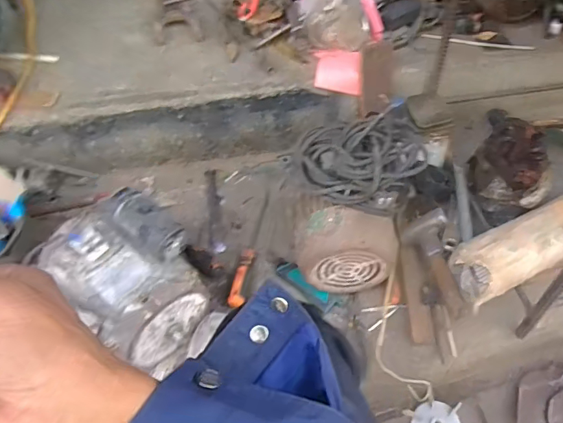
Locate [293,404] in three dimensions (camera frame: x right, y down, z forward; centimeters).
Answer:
(1.0, 11.3, 29.0)

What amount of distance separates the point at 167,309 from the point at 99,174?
18.44 inches

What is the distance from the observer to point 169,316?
72.9 cm

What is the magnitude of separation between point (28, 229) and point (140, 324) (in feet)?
1.477

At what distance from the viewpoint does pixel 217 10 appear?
1102 millimetres

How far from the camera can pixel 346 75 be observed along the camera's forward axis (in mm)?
989

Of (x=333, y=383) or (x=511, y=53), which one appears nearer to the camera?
(x=333, y=383)

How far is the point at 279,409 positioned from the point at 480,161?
29.22 inches

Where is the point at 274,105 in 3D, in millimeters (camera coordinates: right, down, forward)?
(-10, -233, 999)

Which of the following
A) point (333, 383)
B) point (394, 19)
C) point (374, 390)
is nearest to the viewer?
point (333, 383)

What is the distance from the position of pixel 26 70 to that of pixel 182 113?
0.317m

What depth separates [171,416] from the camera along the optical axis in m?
0.268

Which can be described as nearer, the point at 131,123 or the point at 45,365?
the point at 45,365

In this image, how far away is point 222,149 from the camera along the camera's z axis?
3.434 feet

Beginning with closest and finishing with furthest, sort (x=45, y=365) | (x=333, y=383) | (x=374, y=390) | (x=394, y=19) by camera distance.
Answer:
1. (x=45, y=365)
2. (x=333, y=383)
3. (x=374, y=390)
4. (x=394, y=19)

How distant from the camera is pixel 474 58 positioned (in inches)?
39.42

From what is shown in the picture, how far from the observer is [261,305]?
1.086ft

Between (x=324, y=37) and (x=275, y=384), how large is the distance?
32.33 inches

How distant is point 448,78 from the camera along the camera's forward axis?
3.358 feet

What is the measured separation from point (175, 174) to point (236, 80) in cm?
26.8

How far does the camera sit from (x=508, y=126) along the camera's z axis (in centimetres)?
84.6

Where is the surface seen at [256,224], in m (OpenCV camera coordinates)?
(-0.042, 0.022, 0.970)

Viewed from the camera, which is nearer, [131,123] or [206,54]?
[131,123]
